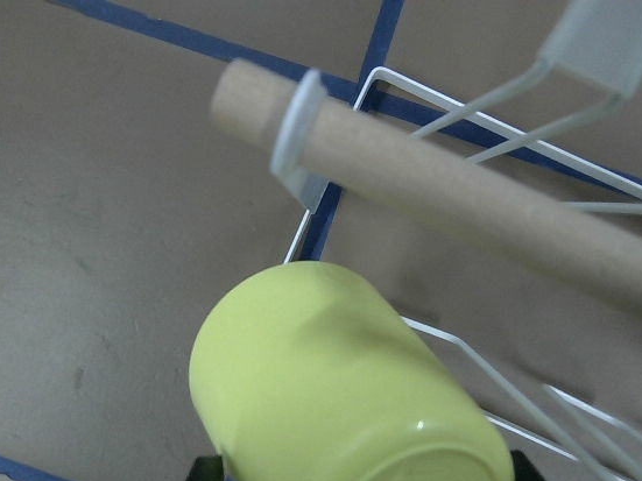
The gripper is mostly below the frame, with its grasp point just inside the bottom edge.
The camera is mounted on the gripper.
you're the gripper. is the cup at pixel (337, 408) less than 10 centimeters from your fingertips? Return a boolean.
true

